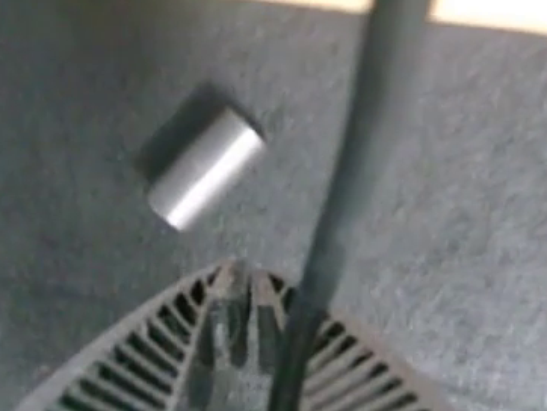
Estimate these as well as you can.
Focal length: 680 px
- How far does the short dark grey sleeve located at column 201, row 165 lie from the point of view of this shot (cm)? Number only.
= 21
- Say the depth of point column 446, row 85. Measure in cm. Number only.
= 21
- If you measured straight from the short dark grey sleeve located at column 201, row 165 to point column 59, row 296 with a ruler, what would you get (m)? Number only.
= 0.07
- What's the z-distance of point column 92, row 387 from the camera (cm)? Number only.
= 10
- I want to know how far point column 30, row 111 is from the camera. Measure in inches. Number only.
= 9
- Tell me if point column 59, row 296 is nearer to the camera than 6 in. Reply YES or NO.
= NO
